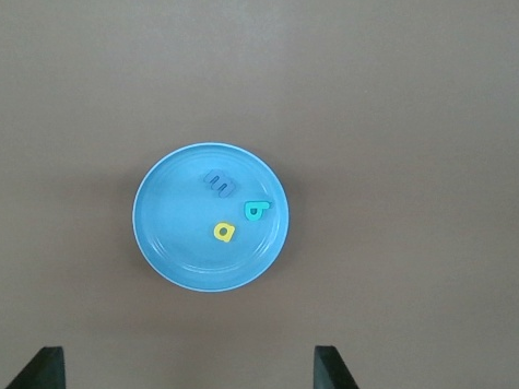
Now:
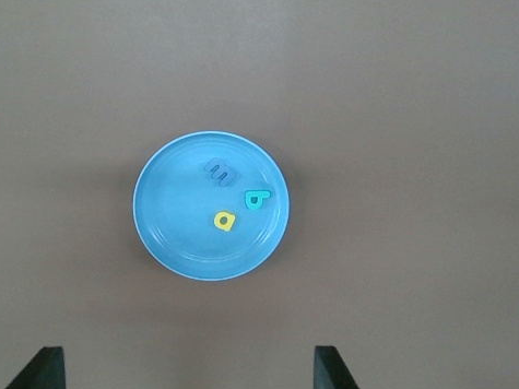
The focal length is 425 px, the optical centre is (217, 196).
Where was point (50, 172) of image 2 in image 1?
[50, 182]
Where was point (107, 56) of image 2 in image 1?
[108, 68]
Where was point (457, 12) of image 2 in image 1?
[454, 25]
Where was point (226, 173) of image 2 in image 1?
[226, 184]
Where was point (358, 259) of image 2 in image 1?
[358, 270]
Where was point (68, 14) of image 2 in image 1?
[69, 27]
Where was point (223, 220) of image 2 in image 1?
[222, 231]
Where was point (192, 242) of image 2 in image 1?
[192, 252]
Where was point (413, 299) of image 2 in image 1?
[413, 311]
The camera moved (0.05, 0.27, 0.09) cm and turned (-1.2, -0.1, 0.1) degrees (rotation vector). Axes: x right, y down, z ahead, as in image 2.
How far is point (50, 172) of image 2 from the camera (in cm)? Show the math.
Match in image 1: (50, 182)
Lens distortion: small
Without the rotation = (50, 182) rotated by (1.2, 0.1, -0.1) degrees = (51, 173)
Parallax in x = 51 - 50 = 1 px, too small to triangulate
Depth by eye ≈ 54.5 cm
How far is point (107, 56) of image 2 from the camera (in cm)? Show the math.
Match in image 1: (108, 68)
Lens distortion: small
Without the rotation = (108, 68) rotated by (1.2, 0.1, -0.1) degrees = (108, 58)
Parallax in y = 58 - 56 = 2 px, too small to triangulate
Depth by eye ≈ 51.2 cm
